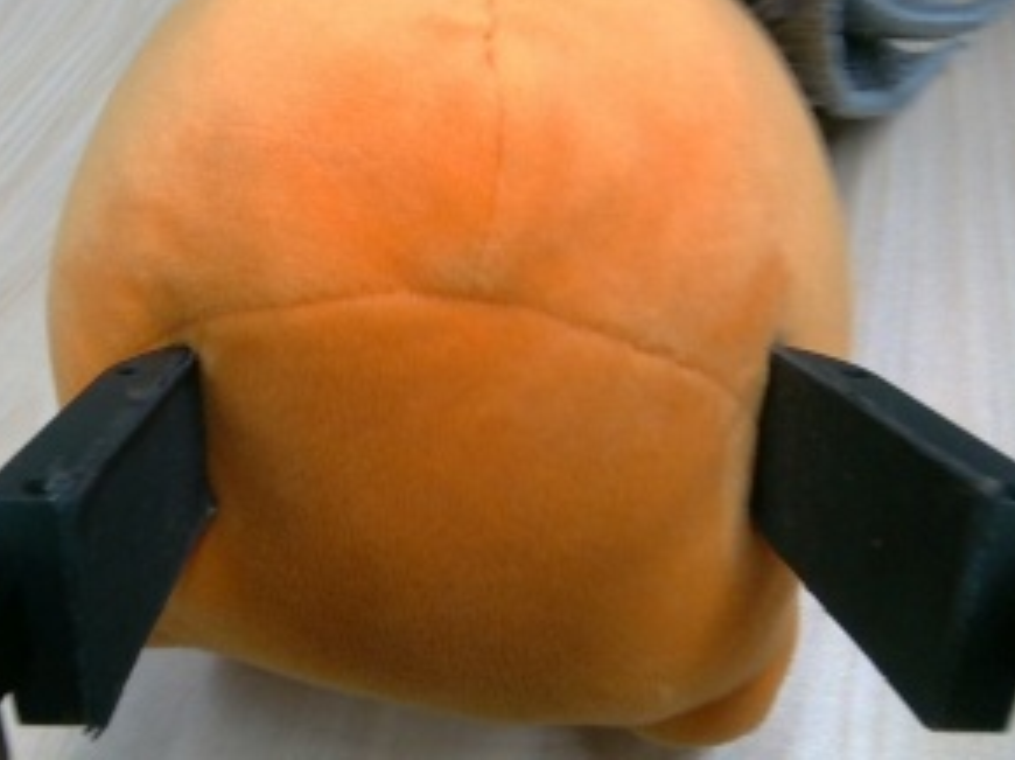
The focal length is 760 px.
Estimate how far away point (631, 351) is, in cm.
8.0
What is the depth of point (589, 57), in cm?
8.4
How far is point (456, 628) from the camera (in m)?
0.087
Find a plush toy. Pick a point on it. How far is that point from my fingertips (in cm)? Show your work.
Where the fingertips would meet: pixel (474, 390), depth ≈ 11.4 cm
Plush toy: pixel (456, 236), depth ≈ 8.0 cm
Forward = object depth − fingertip depth = 8.0 − 11.4 = -3.4 cm
Right of the fingertips ≈ -0.5 cm
Down from the fingertips ≈ -1.8 cm
Total distance = √(forward² + right² + down²) = √((-3.4)² + (-0.5)² + (-1.8)²) = 3.9 cm
